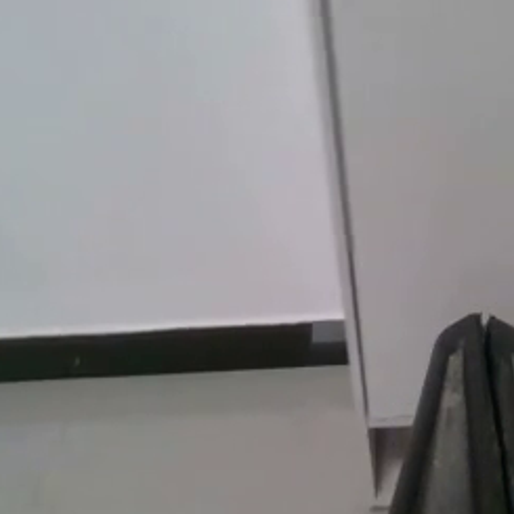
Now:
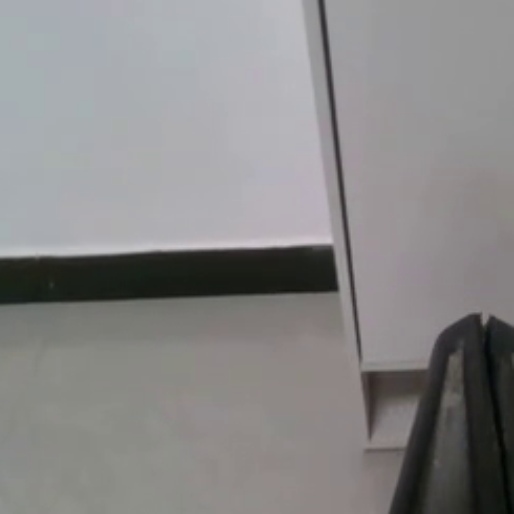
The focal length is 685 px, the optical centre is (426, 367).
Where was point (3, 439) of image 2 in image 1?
[27, 504]
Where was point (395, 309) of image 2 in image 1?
[400, 367]
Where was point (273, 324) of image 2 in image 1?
[285, 394]
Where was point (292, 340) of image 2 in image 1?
[302, 409]
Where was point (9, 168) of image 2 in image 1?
[47, 255]
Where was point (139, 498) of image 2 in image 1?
out of view
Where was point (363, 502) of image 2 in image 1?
out of view
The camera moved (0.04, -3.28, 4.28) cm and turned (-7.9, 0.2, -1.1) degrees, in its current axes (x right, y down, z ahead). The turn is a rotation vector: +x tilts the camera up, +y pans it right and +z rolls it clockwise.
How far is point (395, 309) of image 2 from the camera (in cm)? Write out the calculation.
In image 1: (400, 367)
Lens distortion: small
With the camera's turn undone = (400, 367) rotated by (7.9, -0.2, 1.1) degrees = (398, 271)
Shift in y = 271 − 309 = -38 px
Pixels from centre = 271 − 367 = -96 px
Depth = (focal length × move down − pixels from centre × move ahead) ÷ shift = (685 × (-3.28) − (-96) × 4.28) ÷ (-38) = (-2246.8 − (-410.88)) ÷ (-38) = -1835.92 ÷ (-38) = 48.3 cm
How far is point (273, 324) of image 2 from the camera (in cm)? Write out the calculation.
In image 1: (285, 394)
Lens distortion: small
With the camera's turn undone = (285, 394) rotated by (7.9, -0.2, 1.1) degrees = (282, 297)
Shift in y = 297 − 324 = -27 px
Pixels from centre = 297 − 367 = -70 px
Depth = (focal length × move down − pixels from centre × move ahead) ÷ shift = (685 × (-3.28) − (-70) × 4.28) ÷ (-27) = (-2246.8 − (-299.6)) ÷ (-27) = -1947.2 ÷ (-27) = 72.1 cm
